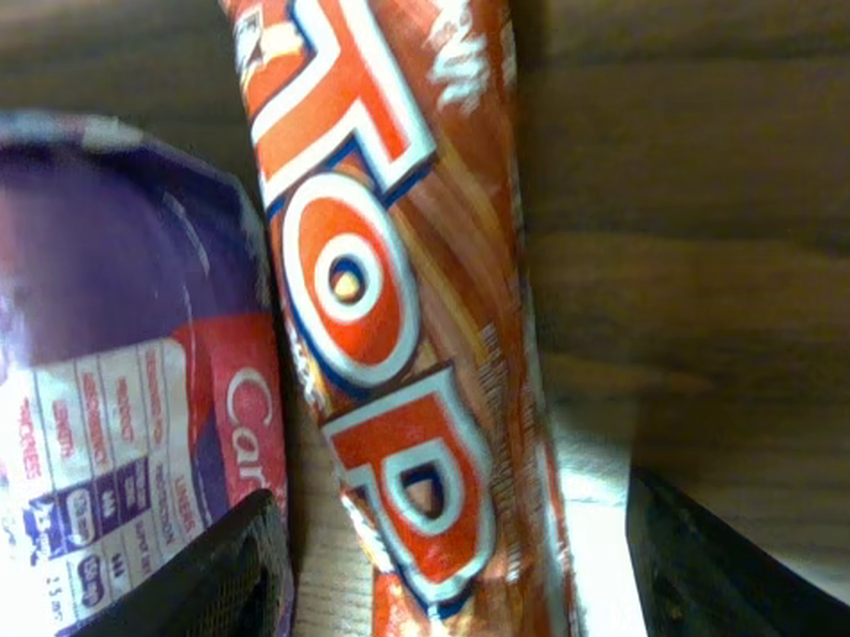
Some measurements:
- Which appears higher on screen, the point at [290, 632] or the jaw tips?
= the jaw tips
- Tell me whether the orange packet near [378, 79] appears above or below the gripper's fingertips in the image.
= above
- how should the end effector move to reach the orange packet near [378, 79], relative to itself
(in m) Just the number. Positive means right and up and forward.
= [-0.008, 0.068, 0.011]
